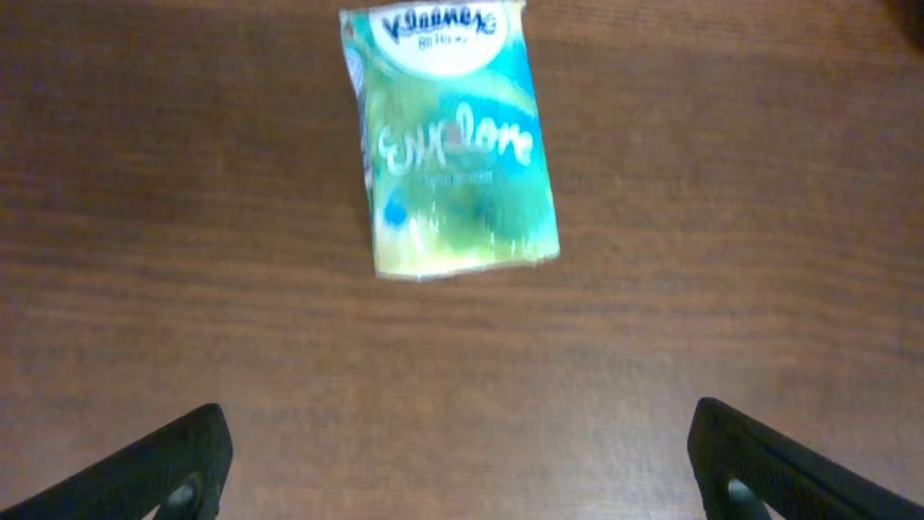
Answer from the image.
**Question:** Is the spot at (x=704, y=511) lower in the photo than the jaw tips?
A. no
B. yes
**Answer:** B. yes

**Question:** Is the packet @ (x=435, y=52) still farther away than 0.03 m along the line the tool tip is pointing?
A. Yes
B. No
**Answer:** A. Yes

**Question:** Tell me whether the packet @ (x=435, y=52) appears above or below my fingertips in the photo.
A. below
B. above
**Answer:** B. above

